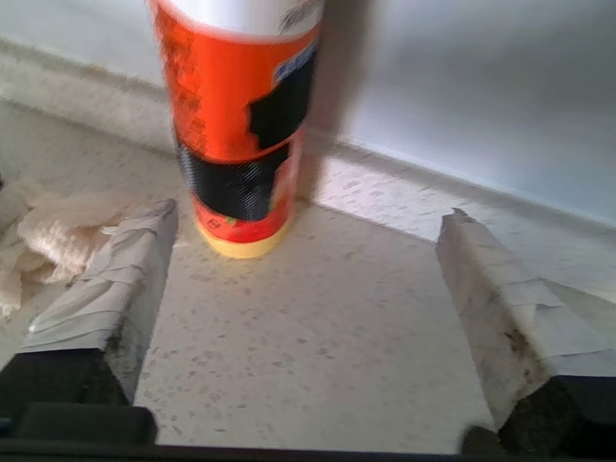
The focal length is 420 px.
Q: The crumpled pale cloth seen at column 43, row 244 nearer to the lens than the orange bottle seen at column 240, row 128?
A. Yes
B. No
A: B
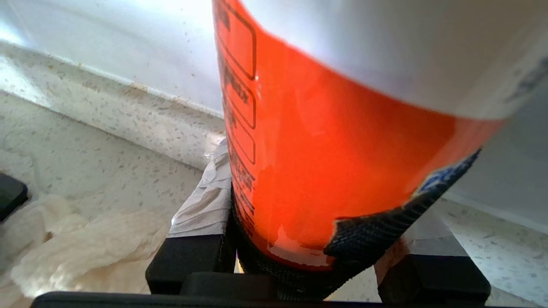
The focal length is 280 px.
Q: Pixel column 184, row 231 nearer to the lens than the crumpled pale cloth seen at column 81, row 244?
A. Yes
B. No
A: A
